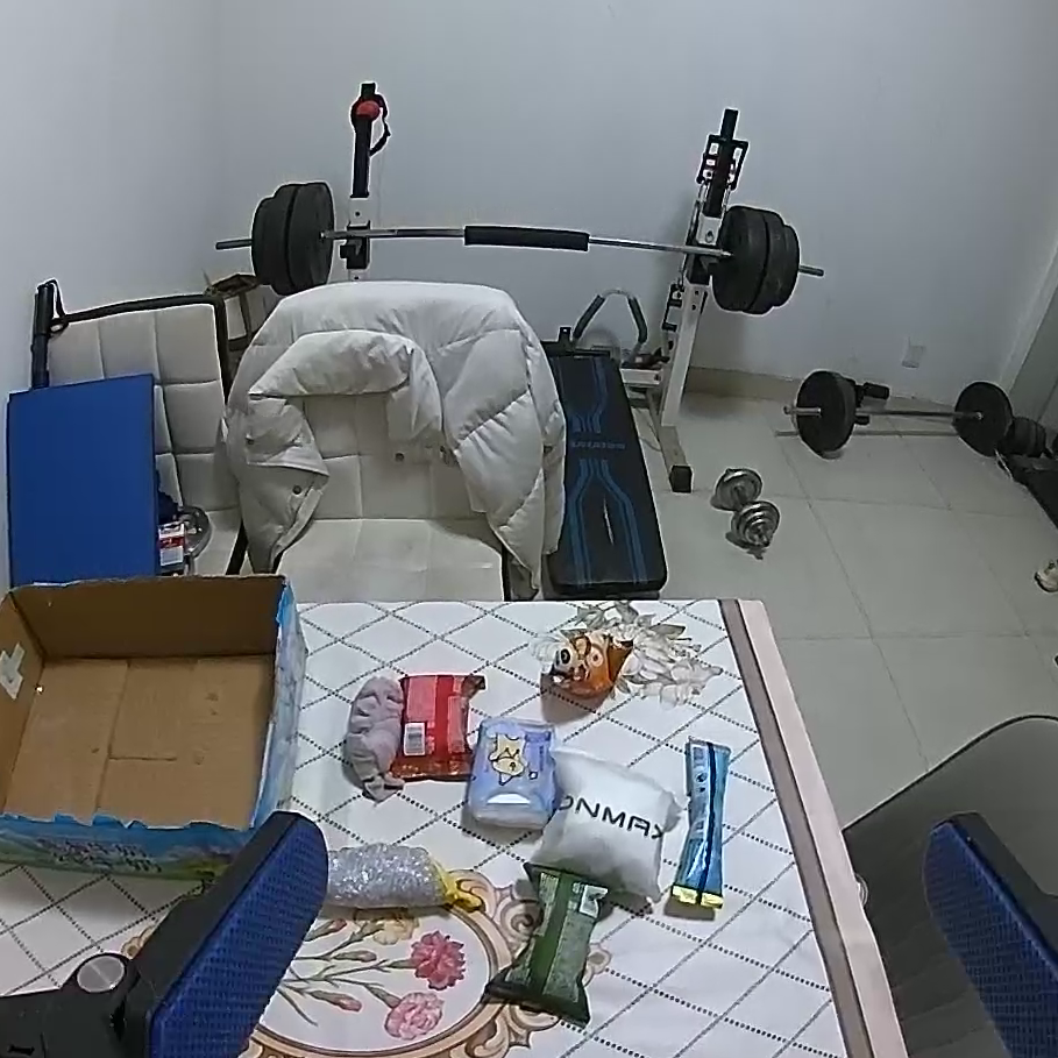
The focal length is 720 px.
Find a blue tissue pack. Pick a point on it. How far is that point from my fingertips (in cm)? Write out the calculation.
Where the fingertips would meet: pixel (637, 807), depth ≈ 12.9 cm
Blue tissue pack: pixel (512, 774), depth ≈ 62.9 cm
Ahead = object depth − fingertip depth = 62.9 − 12.9 = 50.0 cm
Right of the fingertips ≈ -10.8 cm
Down from the fingertips ≈ 11.2 cm
Total distance = √(ahead² + right² + down²) = √(50.0² + (-10.8)² + 11.2²) = 52.4 cm
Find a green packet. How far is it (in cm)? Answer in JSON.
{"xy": [556, 946], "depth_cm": 53.5}
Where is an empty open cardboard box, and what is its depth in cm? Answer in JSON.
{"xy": [120, 719], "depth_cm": 59.6}
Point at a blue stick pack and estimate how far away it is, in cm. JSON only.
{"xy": [702, 830], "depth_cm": 63.2}
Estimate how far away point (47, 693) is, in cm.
59.2
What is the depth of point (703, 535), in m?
2.013
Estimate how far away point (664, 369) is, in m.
2.208
